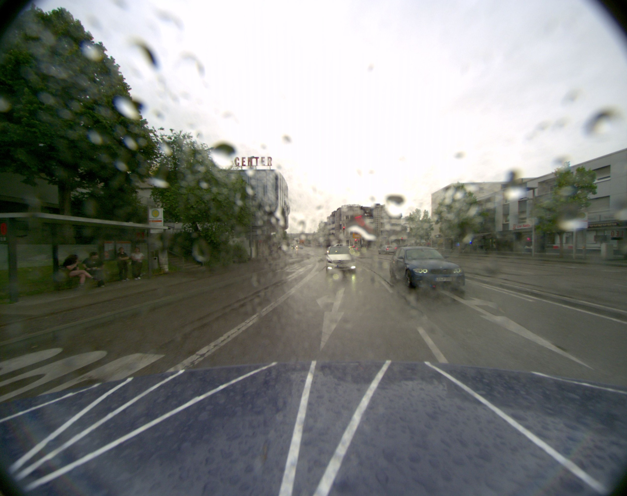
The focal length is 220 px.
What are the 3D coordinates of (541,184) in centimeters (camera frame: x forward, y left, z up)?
(2649, -2734, 795)

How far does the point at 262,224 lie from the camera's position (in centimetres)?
2705

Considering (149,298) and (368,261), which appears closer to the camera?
(149,298)

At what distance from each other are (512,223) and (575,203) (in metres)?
14.2

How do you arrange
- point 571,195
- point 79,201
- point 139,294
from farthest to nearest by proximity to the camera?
point 571,195 > point 79,201 > point 139,294

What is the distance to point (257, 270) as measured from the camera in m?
15.1

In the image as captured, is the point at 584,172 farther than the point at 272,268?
Yes

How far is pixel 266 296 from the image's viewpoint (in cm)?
762

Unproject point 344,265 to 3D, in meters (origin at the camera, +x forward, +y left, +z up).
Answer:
(12.93, -1.74, -0.87)

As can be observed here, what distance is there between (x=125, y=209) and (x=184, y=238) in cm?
581

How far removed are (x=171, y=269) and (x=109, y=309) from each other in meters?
8.10

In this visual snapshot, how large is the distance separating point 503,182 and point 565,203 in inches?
1441

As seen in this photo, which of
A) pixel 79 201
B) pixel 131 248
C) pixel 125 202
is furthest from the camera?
pixel 125 202

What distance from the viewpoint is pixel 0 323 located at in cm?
490

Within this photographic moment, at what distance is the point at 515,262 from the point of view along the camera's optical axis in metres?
17.1

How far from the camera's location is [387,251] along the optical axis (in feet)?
112

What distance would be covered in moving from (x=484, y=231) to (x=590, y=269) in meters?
26.7

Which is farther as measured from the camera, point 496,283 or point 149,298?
point 496,283

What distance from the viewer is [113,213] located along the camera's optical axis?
16852 mm

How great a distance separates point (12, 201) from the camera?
46.5 feet

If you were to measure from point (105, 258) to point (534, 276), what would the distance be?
62.7 ft

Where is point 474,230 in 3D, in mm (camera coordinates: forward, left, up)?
(31928, -23208, 2845)

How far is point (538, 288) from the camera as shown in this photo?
7703 mm
